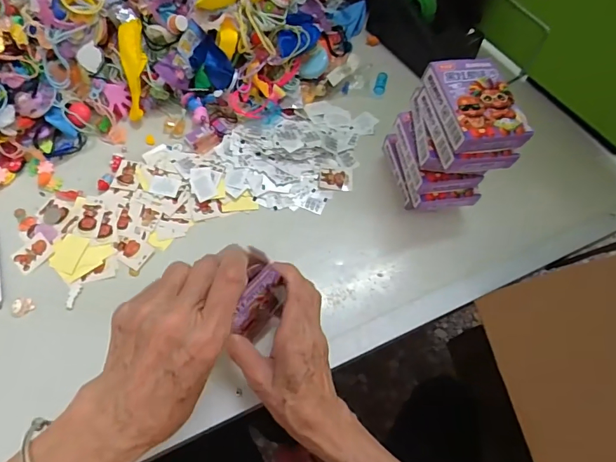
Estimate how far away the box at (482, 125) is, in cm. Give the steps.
Edges: (455, 59), (497, 149)
Physical size ~ 9.1 cm
Apparent size = sqrt((497 - 455)**2 + (149 - 59)**2) = 99 px
Focal length ~ 430 px
Distance from the camera = focal length * physical size / apparent size = 430 * 9.1 / 99 = 39.5 cm
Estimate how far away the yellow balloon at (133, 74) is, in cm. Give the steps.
Edges: (125, 21), (141, 119)
Physical size ~ 11.7 cm
Apparent size = sqrt((141 - 125)**2 + (119 - 21)**2) = 99 px
Distance from the camera = focal length * physical size / apparent size = 430 * 11.7 / 99 = 50.8 cm
